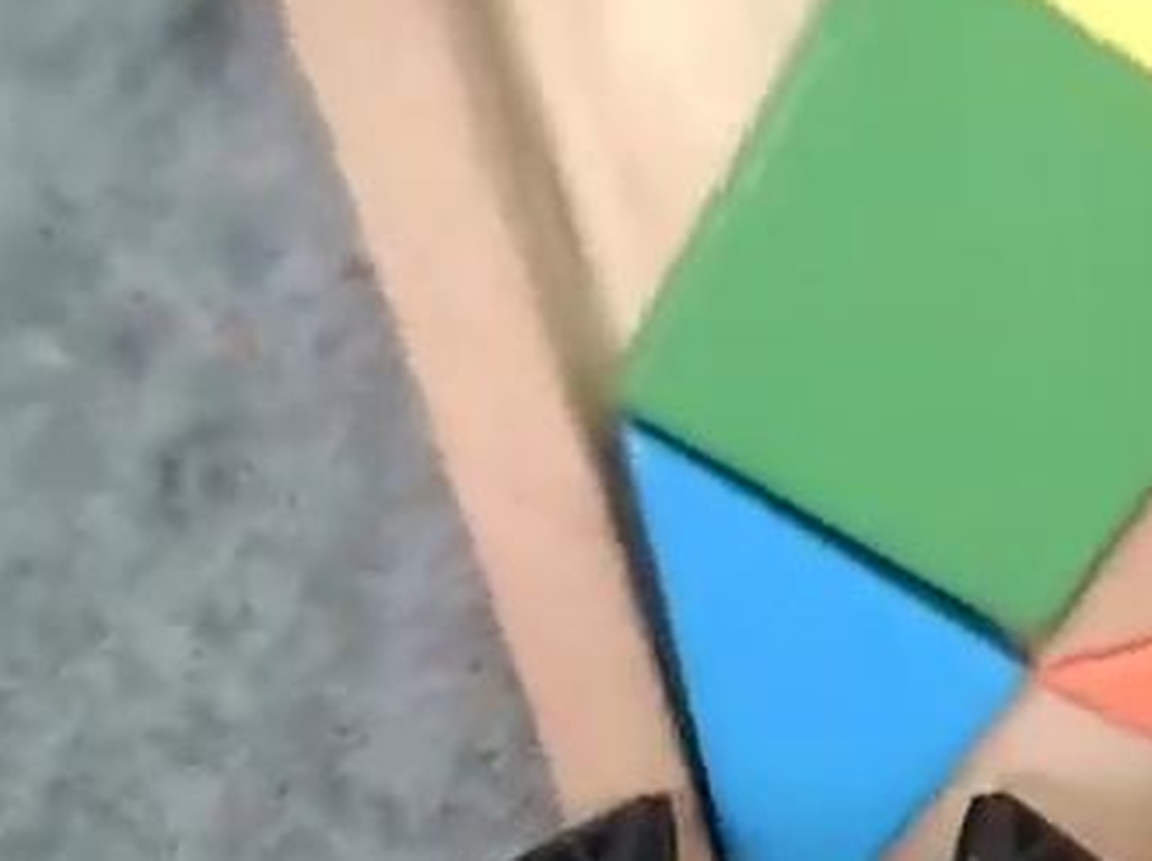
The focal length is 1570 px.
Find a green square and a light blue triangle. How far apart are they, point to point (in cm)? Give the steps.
Green square: pixel (982, 267), depth ~ 10.5 cm
Light blue triangle: pixel (842, 694), depth ~ 11.7 cm
Difference in the image plane ~ 3.0 cm
Depth difference = 11.7 - 10.5 = 1.2 cm
Straight-line distance = sqrt(difference in the image plane**2 + depth difference**2) = sqrt(3.0**2 + 1.2**2) = 3.2 cm
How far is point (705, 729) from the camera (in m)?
0.118
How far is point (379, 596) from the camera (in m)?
0.118
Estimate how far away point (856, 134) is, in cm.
10.1
